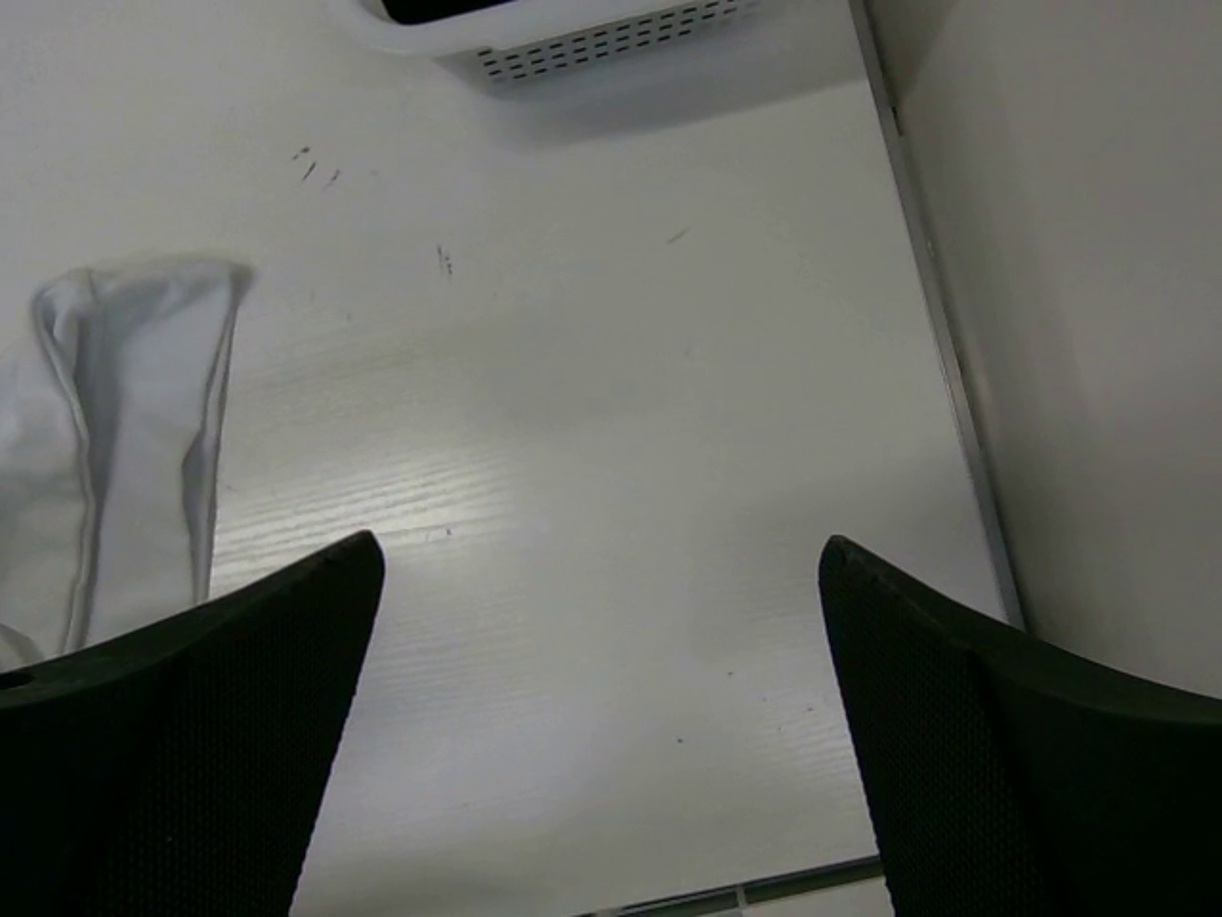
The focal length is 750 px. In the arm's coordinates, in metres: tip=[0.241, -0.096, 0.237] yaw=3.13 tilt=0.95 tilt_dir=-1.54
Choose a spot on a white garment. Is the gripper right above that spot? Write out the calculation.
White garment: pixel (111, 396)
Going straight down, the gripper lands at: (644, 525)
Offset right in the image ≈ -0.280 m
Offset up in the image ≈ 0.065 m
Image right, in the arm's axes = (cos(yaw), sin(yaw)) = (cos(3.13), sin(3.13)) = (-1.000, 0.012)
Image up, in the arm's axes = (-sin(yaw), cos(yaw)) = (-0.012, -1.000)
Move = offset right · image right + offset up · image up = -0.280 · (-1.000, 0.012) + 0.065 · (-0.012, -1.000) = (0.279, -0.068) m
New position = tip + move = (0.241, -0.096) + (0.279, -0.068) = (0.520, -0.164) m
Length of the move = √(0.279² + (-0.068)²) = 0.287 m
Lined up (within 0.02 m)? 0.287 ≥ 0.02, so no
